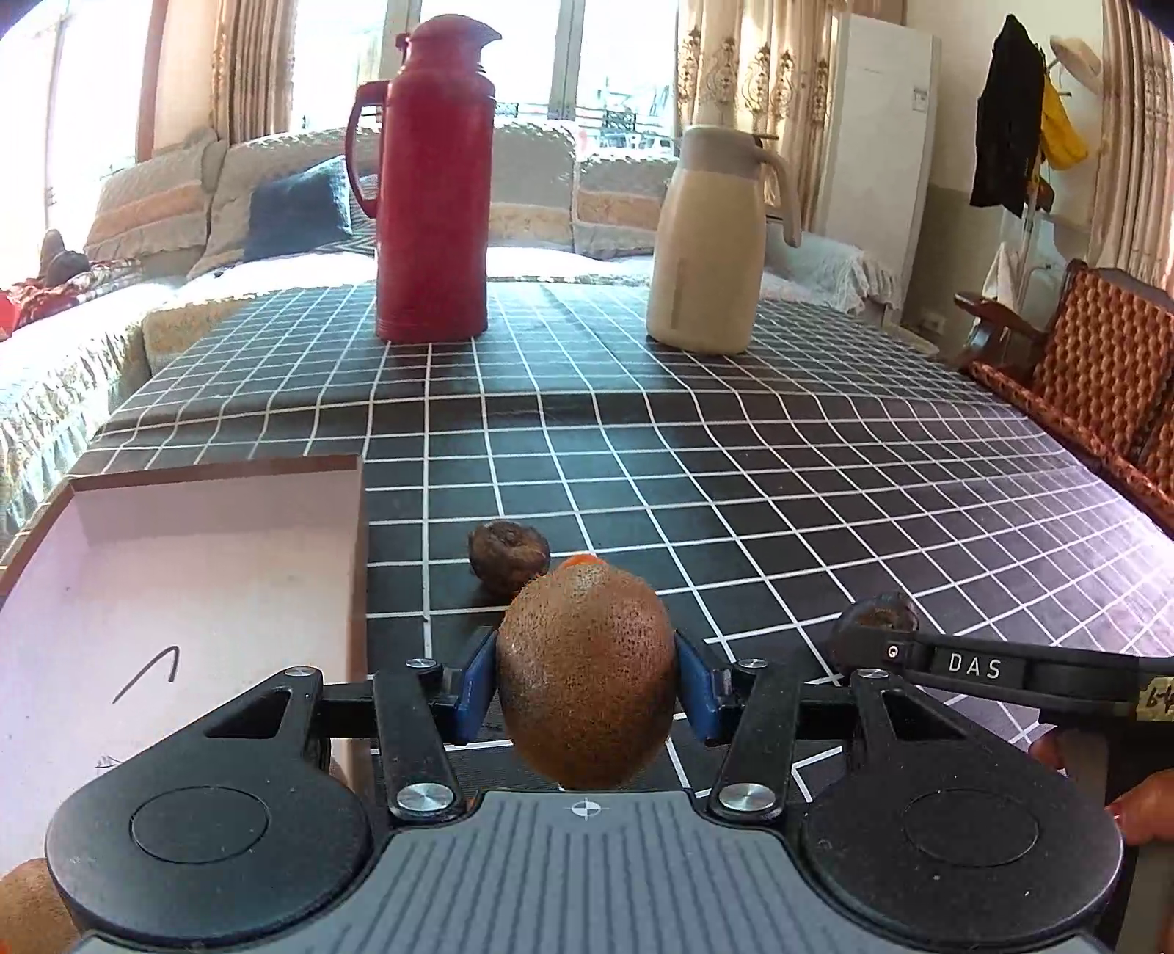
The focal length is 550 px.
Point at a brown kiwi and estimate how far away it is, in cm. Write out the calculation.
Location: (585, 641)
Edges: (497, 678), (675, 673)
Apparent span = sqrt((675 - 497)**2 + (678 - 673)**2) = 178 px
True span ~ 4.1 cm
Distance from the camera = focal length * true span / apparent span = 550 * 4.1 / 178 = 12.7 cm
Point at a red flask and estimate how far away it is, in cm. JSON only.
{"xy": [430, 207], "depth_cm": 50.2}
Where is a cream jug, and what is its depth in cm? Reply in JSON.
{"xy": [711, 233], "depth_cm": 53.7}
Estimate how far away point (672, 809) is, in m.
0.060
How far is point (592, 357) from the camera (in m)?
0.553
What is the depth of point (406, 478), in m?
0.360
